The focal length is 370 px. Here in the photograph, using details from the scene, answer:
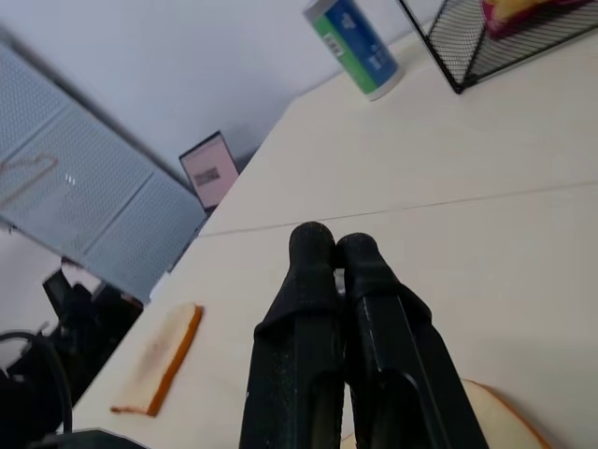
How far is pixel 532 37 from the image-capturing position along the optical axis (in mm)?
335

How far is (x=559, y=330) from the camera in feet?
0.563

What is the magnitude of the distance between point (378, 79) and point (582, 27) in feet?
0.729

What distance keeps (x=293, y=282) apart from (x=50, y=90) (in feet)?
5.259

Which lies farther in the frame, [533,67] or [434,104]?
[434,104]

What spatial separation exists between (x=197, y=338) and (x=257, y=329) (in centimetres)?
38.9

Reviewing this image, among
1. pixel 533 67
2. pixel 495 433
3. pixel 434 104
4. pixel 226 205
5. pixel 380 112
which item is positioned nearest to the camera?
pixel 495 433

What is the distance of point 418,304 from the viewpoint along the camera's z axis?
7.1cm

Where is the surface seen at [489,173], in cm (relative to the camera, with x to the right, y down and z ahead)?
(14.2, -3.9, 26.8)

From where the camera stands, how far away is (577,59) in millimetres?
279

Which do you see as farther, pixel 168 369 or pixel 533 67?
pixel 168 369

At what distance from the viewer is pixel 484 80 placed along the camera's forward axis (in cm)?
34.8

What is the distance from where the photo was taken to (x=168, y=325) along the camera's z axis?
48.3 centimetres

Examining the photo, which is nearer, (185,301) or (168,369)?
(168,369)

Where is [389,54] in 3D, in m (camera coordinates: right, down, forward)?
(0.123, -0.223, 0.476)

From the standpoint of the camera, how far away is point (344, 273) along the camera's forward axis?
8.6cm

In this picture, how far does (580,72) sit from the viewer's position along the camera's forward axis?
27.0cm

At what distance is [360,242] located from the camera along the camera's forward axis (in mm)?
95

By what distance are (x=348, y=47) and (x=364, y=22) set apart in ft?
0.111

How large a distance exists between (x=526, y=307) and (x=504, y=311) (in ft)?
0.036

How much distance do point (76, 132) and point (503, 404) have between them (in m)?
1.555

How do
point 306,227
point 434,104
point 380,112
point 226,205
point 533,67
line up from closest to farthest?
1. point 306,227
2. point 533,67
3. point 434,104
4. point 380,112
5. point 226,205

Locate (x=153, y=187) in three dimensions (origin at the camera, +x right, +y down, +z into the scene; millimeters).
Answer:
(-565, -157, 1489)
